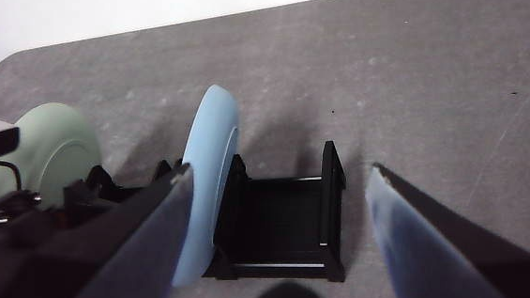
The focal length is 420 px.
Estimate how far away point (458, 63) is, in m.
0.582
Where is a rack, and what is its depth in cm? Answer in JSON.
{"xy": [284, 225], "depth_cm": 48.2}
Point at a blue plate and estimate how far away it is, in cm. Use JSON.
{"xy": [204, 179], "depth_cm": 34.9}
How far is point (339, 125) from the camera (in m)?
0.567
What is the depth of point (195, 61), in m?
0.759
